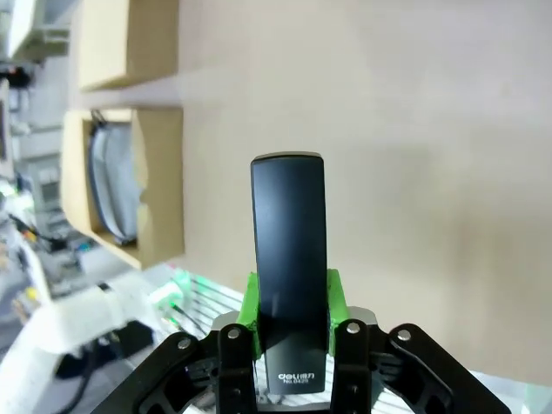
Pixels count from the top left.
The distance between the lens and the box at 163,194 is 44.3 cm.
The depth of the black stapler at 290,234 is 11.7 cm.
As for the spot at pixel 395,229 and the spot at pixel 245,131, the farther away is the spot at pixel 245,131.
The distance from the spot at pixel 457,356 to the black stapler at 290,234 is 30.5 cm.
